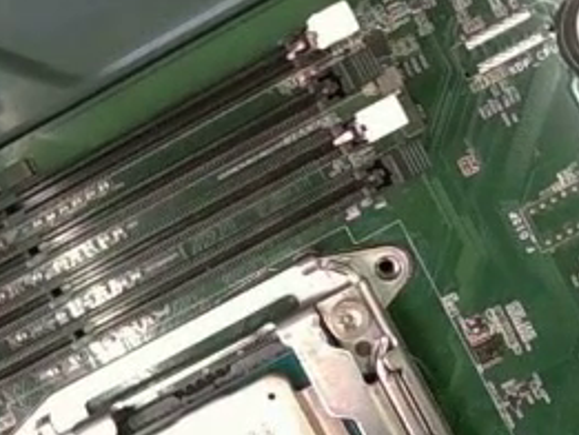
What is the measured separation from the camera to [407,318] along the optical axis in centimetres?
19.2

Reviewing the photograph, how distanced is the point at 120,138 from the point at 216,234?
0.029 m

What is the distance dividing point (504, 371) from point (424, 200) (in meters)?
0.041

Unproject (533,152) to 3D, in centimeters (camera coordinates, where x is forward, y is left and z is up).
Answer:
(18.9, -5.2, 1.4)

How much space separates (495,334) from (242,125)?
0.070 metres

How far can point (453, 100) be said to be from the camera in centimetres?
18.9

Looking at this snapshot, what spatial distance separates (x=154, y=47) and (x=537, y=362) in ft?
0.348

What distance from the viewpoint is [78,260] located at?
191 millimetres

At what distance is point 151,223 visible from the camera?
190 mm

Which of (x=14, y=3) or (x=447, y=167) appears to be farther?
(x=447, y=167)

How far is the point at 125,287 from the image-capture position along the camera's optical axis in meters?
0.191

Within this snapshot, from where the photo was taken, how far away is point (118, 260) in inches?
7.50

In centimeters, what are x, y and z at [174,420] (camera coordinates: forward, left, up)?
(18.7, 2.5, -4.3)

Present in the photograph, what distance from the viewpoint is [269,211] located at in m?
0.189

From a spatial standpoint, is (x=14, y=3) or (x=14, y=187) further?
(x=14, y=187)

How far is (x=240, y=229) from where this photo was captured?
0.621 feet

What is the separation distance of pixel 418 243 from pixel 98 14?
8.5cm

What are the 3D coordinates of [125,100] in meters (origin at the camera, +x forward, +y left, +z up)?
(0.189, 0.035, 0.025)

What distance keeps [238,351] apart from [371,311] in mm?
30

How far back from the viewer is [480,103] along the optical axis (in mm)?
189
